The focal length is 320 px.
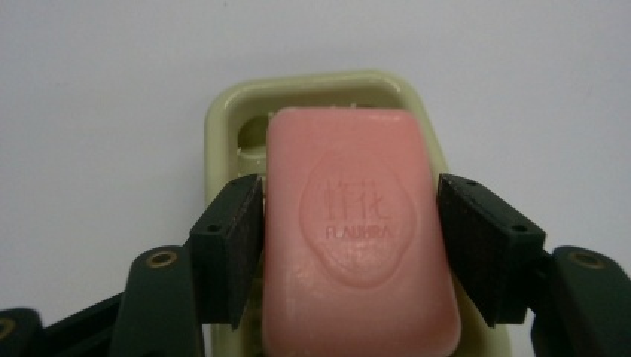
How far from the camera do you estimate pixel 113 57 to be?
0.17m

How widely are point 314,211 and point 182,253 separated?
0.099 ft

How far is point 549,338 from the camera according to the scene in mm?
61

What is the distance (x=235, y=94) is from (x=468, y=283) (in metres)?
0.10

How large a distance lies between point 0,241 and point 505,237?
0.584 feet

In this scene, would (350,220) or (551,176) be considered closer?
(350,220)

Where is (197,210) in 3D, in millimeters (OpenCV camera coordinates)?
(-51, 14, 138)

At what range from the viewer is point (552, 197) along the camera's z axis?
0.486ft

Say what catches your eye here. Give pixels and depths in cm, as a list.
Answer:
- soap dish (223, 127): 12.1 cm
- pink soap bar (357, 238): 7.5 cm

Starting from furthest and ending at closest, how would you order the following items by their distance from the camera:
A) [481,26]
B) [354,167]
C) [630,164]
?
[481,26], [630,164], [354,167]

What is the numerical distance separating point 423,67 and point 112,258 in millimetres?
176

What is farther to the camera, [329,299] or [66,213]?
[66,213]

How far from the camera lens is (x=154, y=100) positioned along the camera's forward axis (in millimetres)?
161

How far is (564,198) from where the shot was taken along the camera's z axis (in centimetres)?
14.8

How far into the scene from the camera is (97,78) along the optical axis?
16.5 centimetres

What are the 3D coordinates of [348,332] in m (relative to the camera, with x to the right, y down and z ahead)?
(0.007, 0.033, 0.070)

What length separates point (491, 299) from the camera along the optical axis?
0.07 m

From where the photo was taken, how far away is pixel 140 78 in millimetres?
166
